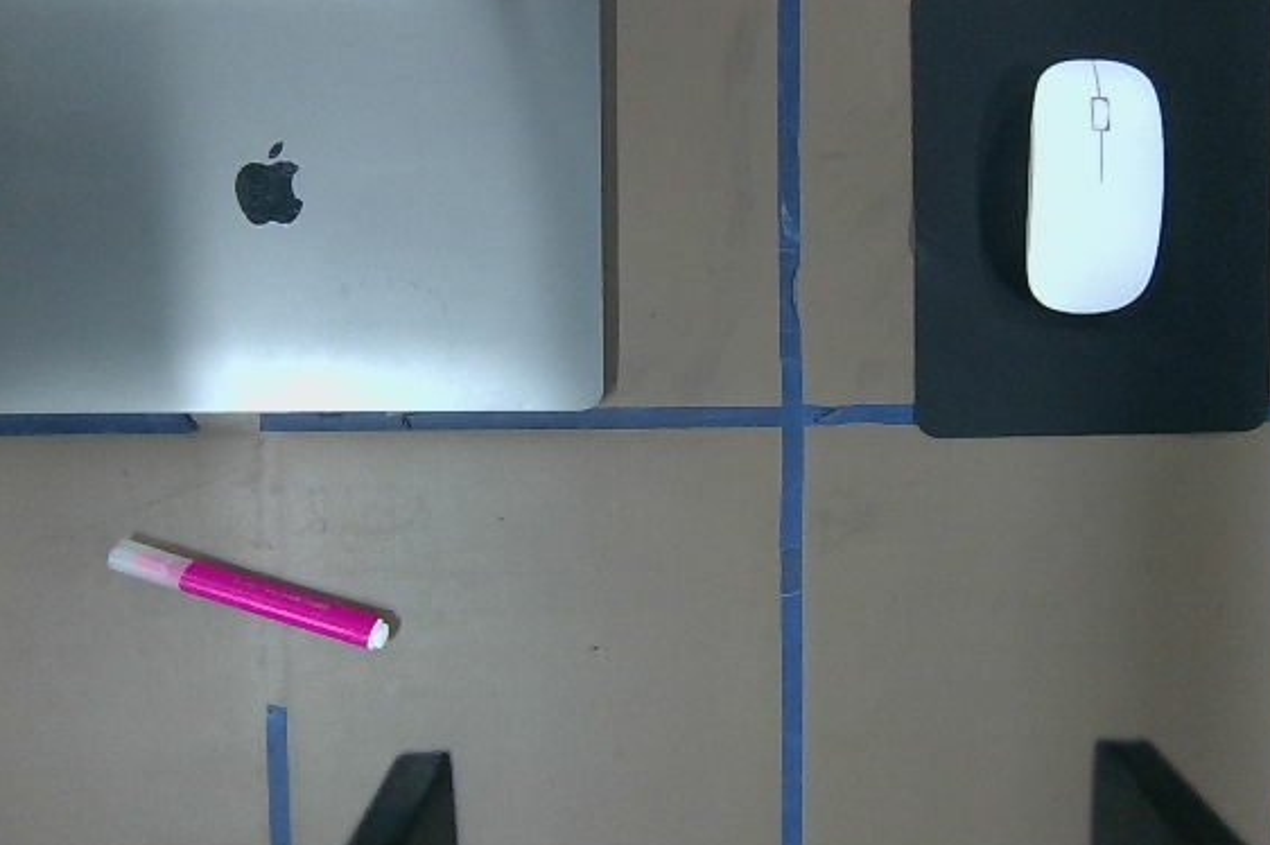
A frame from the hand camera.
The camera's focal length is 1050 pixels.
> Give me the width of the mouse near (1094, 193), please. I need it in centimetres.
Around 5.8 centimetres across.
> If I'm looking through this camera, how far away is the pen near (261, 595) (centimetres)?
It's about 49.2 centimetres away.
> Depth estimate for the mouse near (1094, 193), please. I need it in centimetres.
The camera is 45.8 centimetres from the mouse near (1094, 193).
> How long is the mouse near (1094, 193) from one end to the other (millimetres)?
Roughly 112 millimetres at its longest.
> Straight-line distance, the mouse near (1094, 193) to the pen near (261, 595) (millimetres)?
Around 420 millimetres, point to point.
